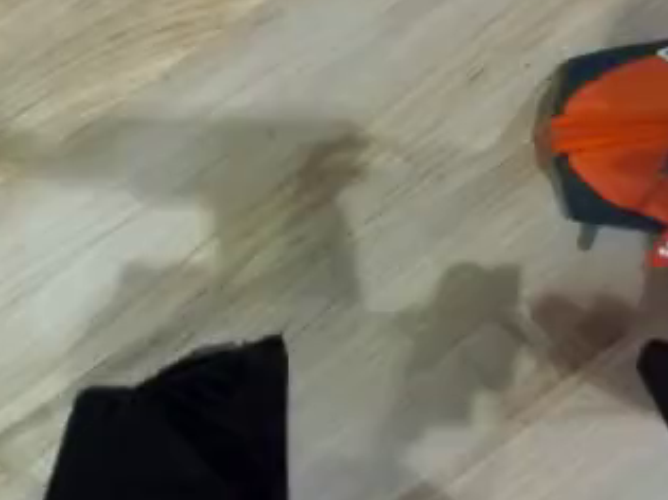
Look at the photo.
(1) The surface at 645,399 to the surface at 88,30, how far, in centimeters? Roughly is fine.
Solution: Best guess: 32 centimeters.
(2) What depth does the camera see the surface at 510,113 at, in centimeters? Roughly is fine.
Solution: 38 centimeters, roughly.
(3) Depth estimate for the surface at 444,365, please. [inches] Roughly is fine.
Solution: 15 inches.
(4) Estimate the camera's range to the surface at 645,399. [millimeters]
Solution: About 388 millimeters.
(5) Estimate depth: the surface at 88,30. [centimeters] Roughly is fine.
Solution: I'd estimate 35 centimeters.
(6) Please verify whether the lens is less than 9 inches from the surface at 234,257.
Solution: No.
